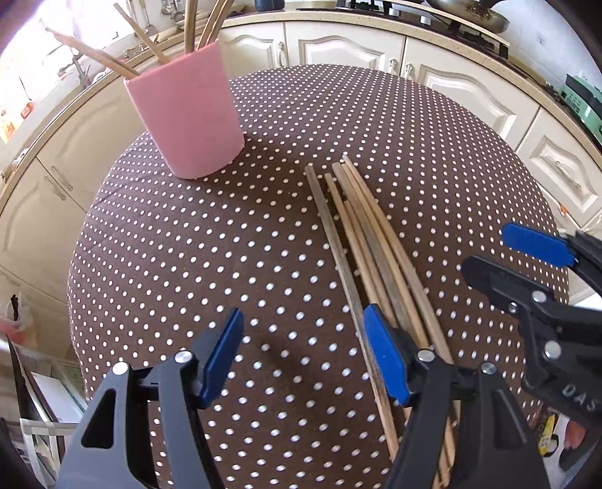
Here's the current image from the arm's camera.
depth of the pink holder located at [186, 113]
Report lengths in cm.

12.9 cm.

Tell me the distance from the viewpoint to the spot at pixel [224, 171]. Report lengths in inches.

7.2 in.

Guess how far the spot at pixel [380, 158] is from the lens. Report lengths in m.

0.181 m.

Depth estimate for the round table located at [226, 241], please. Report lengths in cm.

15.1 cm.

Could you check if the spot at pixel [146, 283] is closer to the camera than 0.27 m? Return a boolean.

True

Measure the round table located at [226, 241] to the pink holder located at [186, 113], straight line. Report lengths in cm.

9.9 cm.

